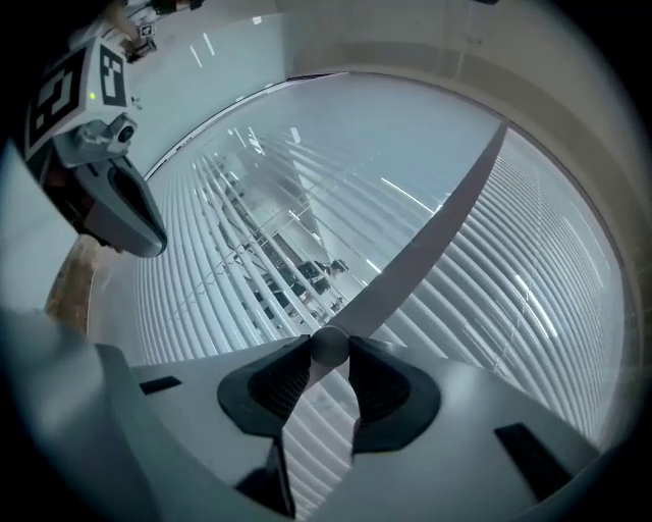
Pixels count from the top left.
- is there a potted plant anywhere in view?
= No, there's no potted plant in view.
- Looking at this photo, what's the depth of the small round knob at (328,346), in centimetres?
= 10.5
- How much distance separates the camera from the point at (235,340), in centimetres?
= 15.0
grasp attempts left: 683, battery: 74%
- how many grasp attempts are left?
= 683 grasp attempts
- Estimate how far from the lens the point at (451,139) is. (Unit: centimetres)
= 21.3
- Please estimate how far the small round knob at (328,346) lies from the point at (437,340). (Unit: centimetres)
= 9.5
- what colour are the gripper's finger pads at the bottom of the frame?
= The finger pads are black.
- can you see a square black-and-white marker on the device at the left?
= Yes, on the left device
